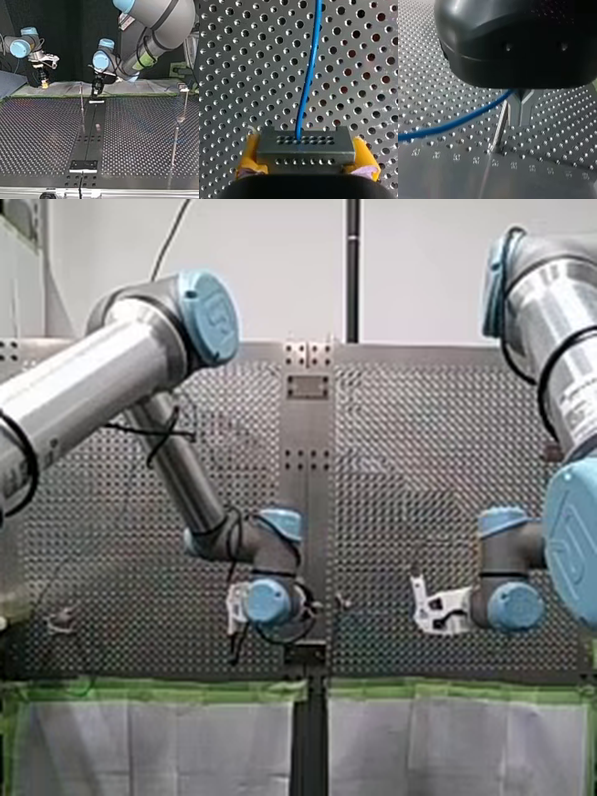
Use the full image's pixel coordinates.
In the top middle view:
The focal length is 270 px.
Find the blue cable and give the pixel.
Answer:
(308, 79)

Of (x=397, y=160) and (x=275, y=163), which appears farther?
(x=397, y=160)

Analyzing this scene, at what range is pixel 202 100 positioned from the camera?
1.141 feet

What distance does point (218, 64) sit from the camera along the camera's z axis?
327 mm

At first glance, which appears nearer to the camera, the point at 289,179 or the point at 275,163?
the point at 289,179

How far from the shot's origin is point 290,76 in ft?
1.029

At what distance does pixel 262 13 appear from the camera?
0.981 ft

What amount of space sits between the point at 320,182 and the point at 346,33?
229 millimetres

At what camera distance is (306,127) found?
0.324m

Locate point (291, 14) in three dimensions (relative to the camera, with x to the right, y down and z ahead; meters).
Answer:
(-0.007, -0.091, 0.295)

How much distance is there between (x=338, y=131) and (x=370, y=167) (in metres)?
0.021

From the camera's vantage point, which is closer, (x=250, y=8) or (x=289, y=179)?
(x=289, y=179)

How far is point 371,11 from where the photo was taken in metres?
0.274

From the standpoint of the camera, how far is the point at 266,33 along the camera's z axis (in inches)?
11.97

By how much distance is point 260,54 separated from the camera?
317 millimetres

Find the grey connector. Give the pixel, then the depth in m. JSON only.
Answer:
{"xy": [306, 143], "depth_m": 0.120}

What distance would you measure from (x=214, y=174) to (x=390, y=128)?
0.782 ft

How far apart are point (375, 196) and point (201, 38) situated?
0.978ft

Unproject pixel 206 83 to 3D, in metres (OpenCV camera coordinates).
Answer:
(-0.112, -0.019, 0.338)
